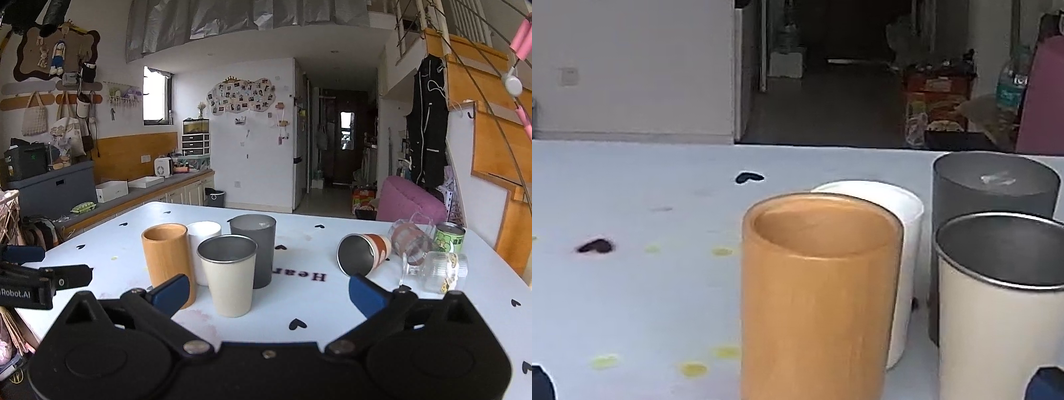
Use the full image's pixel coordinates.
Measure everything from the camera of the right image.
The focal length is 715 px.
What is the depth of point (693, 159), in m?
0.70
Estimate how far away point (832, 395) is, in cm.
28.3
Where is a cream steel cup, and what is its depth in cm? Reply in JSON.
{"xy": [1010, 337], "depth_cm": 28.6}
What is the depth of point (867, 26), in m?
4.64
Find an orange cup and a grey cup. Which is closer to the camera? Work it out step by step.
Orange cup: pixel (814, 333), depth ≈ 27.1 cm
Grey cup: pixel (990, 198), depth ≈ 34.5 cm
Compare the depths: 27.1 < 34.5
Closer to the camera: orange cup
